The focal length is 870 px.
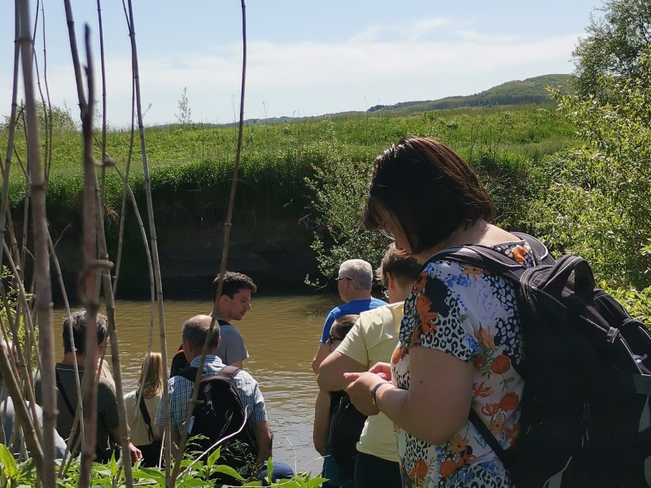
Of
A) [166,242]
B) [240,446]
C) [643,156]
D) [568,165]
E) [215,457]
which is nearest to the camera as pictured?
[215,457]

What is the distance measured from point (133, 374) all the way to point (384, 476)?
759 cm

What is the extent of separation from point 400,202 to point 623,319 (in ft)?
1.67

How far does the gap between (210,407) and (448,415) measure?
231cm

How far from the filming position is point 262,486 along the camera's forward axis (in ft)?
8.58

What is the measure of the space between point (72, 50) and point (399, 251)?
122 cm

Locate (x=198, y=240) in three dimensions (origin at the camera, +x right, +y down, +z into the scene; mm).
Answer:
(-2594, -75, 17626)

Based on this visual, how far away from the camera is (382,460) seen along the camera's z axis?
290 centimetres

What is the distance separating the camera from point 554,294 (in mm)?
1674

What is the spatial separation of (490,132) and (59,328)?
14.2m

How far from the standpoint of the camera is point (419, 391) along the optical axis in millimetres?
1674

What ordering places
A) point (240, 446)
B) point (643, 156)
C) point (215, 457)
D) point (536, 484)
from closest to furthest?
1. point (536, 484)
2. point (215, 457)
3. point (240, 446)
4. point (643, 156)

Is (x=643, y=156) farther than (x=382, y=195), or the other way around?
(x=643, y=156)

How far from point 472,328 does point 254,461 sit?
2.55m

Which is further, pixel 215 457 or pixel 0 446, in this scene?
pixel 215 457

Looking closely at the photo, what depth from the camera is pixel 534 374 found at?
5.55 feet

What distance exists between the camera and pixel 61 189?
1641cm

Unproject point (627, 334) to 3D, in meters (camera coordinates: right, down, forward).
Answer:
(0.60, 0.18, 1.76)

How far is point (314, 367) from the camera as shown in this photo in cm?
437

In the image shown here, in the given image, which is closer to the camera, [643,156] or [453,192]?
[453,192]

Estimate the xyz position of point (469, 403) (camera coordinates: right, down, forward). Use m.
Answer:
(0.27, 0.30, 1.68)

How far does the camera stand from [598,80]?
8.76 metres

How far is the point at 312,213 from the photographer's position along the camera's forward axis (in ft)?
56.6
